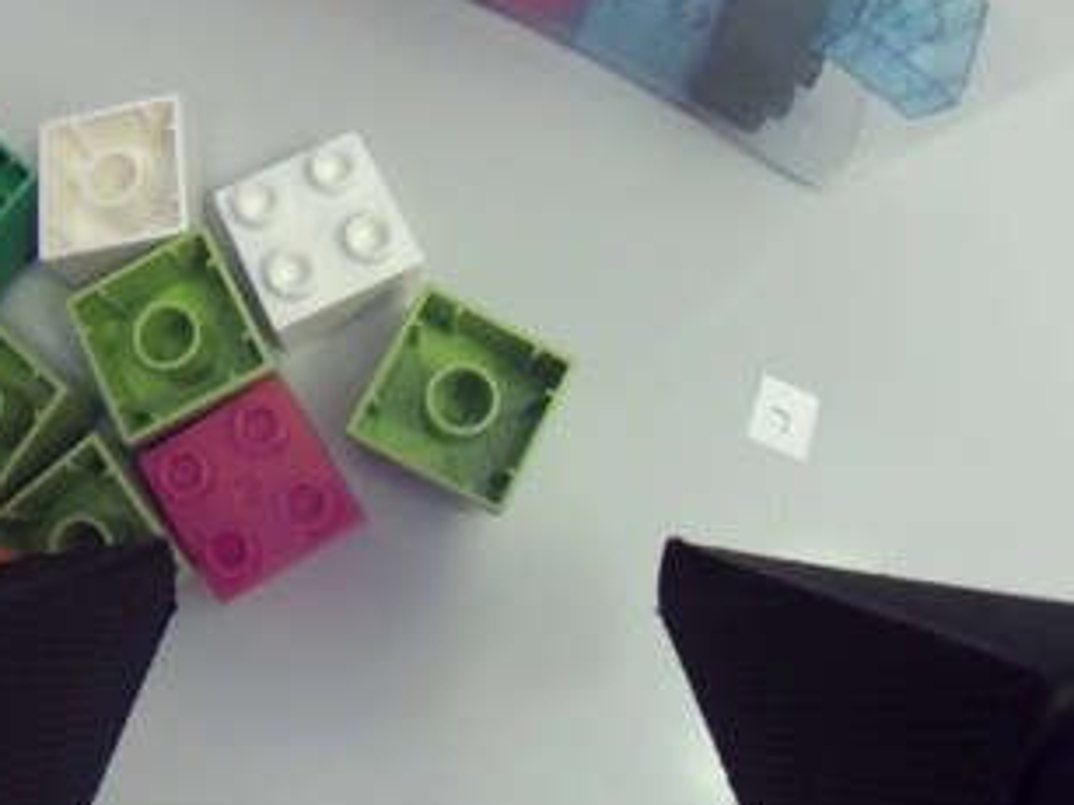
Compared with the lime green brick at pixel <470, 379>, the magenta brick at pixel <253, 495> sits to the left in the photo.
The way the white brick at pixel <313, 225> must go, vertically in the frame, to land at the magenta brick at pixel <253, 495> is down.
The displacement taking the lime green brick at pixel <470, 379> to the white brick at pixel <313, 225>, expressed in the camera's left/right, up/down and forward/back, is 1.2 in to the left, 1.2 in up and 0.1 in forward.
